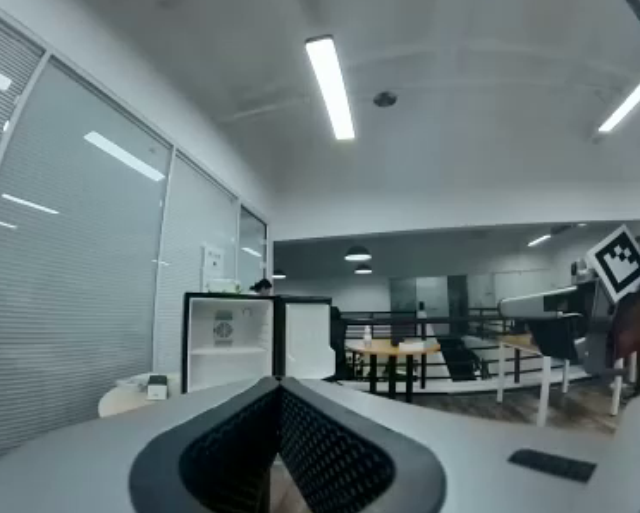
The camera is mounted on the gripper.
<question>Is the separation between the spot at 86,228 and the camera under 0.7 meters? Write 1 for yes and 0 for no.</question>
<answer>0</answer>
<question>Camera distance of the spot at 205,76?</question>
<answer>2.20 meters.</answer>
<question>does the camera sit more than 2 meters from the spot at 305,286
Write 1 for yes and 0 for no.</question>
<answer>1</answer>
